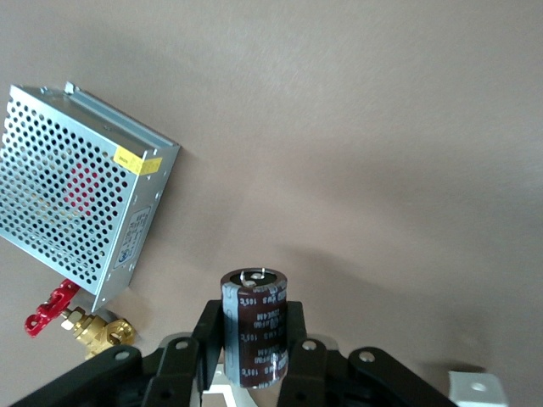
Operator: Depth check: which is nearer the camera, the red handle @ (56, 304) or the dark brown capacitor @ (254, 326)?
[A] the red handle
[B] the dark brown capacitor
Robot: B
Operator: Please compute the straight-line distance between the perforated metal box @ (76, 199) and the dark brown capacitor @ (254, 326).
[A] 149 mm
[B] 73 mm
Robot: A
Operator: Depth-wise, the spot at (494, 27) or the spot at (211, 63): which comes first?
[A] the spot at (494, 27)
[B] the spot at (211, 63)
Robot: A
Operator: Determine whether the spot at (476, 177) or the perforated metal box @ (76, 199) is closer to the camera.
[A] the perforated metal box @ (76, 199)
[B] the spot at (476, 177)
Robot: B
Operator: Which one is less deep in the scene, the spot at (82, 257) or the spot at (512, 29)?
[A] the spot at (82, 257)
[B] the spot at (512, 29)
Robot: B
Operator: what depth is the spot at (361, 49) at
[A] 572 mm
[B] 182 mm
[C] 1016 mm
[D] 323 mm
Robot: B
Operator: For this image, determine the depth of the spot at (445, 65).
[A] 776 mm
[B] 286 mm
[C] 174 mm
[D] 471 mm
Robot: C
